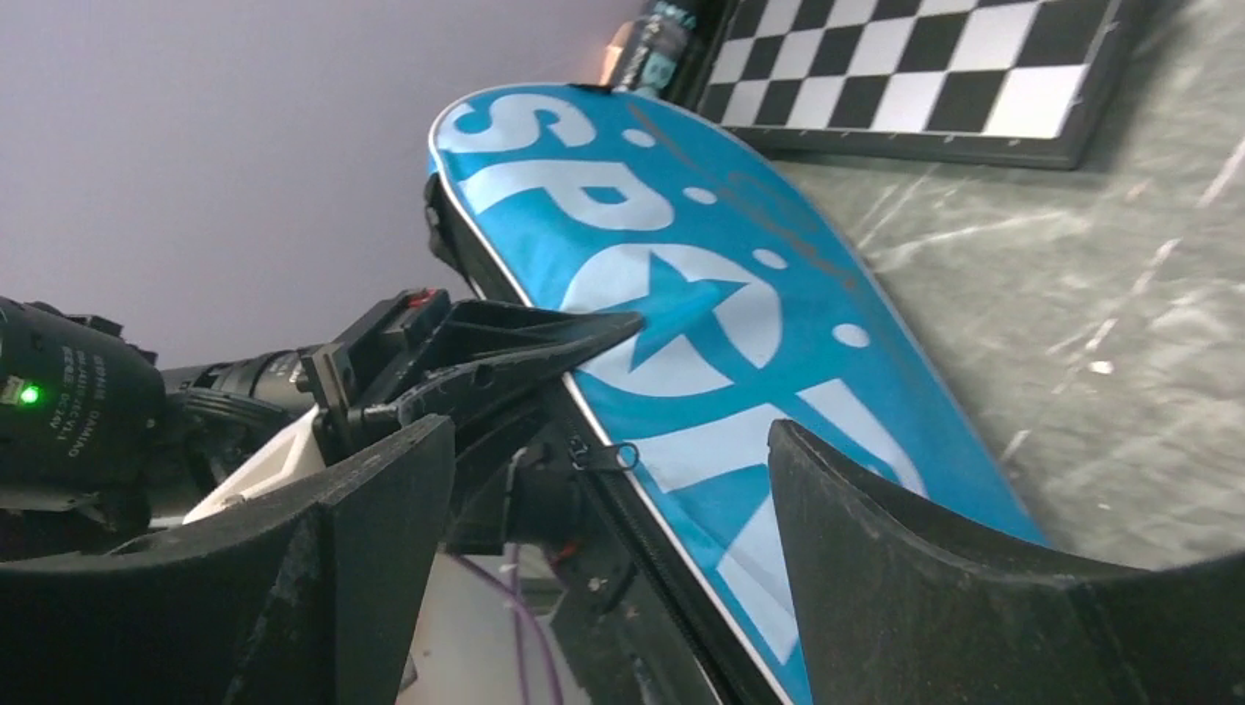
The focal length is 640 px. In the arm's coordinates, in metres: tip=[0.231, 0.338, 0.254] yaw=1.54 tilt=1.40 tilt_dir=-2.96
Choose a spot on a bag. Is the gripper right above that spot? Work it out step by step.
Bag: pixel (611, 209)
Spot straight below the gripper: (1033, 531)
Offset right in the image ≈ -0.103 m
Offset up in the image ≈ 0.158 m
Image right, in the arm's axes = (cos(yaw), sin(yaw)) = (cos(1.54), sin(1.54)) = (0.031, 1.000)
Image up, in the arm's axes = (-sin(yaw), cos(yaw)) = (-1.000, 0.031)
Move = offset right · image right + offset up · image up = -0.103 · (0.031, 1.000) + 0.158 · (-1.000, 0.031) = (-0.161, -0.098) m
Target = tip + move = (0.231, 0.338) + (-0.161, -0.098) = (0.070, 0.240) m
Length of the move = √((-0.161)² + (-0.098)²) = 0.188 m
Lined up (within 0.02 m)? 0.188 ≥ 0.02, so no
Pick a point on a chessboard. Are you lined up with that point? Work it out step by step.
Chessboard: pixel (909, 80)
Spot straight below the gripper: (1033, 531)
Offset right in the image ≈ 0.004 m
Offset up in the image ≈ 0.254 m
Image right, in the arm's axes = (cos(yaw), sin(yaw)) = (cos(1.54), sin(1.54)) = (0.031, 1.000)
Image up, in the arm's axes = (-sin(yaw), cos(yaw)) = (-1.000, 0.031)
Move = offset right · image right + offset up · image up = 0.004 · (0.031, 1.000) + 0.254 · (-1.000, 0.031) = (-0.254, 0.012) m
Target = tip + move = (0.231, 0.338) + (-0.254, 0.012) = (-0.023, 0.350) m
Length of the move = √((-0.254)² + 0.012²) = 0.254 m
Lined up (within 0.02 m)? 0.254 ≥ 0.02, so no
